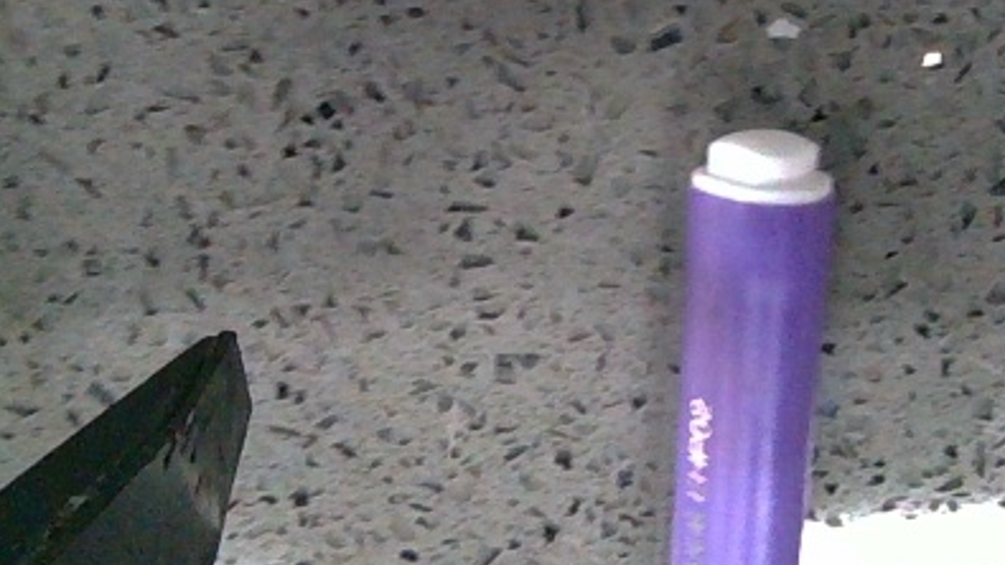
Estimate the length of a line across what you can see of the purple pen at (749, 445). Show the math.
Real size ≈ 1.5 cm
Opposite edges: (676, 442), (809, 449)
Size in the image = √((809 − 676)² + (449 − 442)²) = 133 px
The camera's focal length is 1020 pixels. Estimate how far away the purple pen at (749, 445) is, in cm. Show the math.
Depth = focal length × real size ÷ size in the image = 1020 × 1.5 ÷ 133 = 11.5 cm
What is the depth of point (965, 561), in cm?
13.0
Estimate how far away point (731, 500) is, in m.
0.115
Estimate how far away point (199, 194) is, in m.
0.121
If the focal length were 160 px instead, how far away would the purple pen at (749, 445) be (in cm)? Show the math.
Depth = focal length × real size ÷ size in the image = 160 × 1.5 ÷ 133 = 1.8 cm
